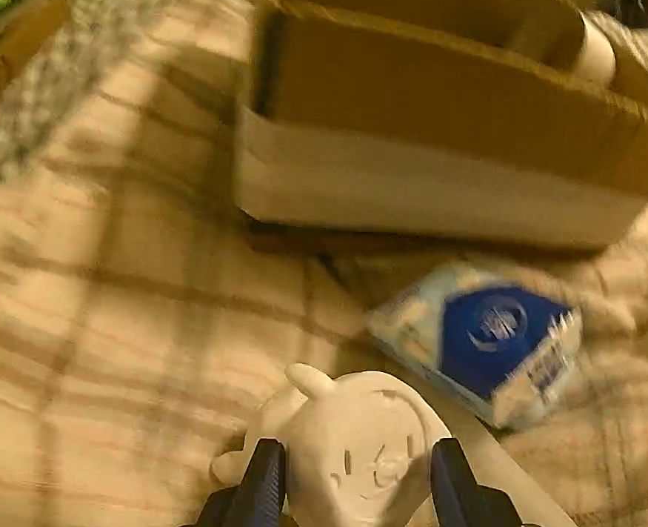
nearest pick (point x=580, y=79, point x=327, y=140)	point x=327, y=140
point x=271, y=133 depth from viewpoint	0.154m
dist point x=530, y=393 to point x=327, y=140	0.113m
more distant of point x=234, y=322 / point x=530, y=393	point x=234, y=322
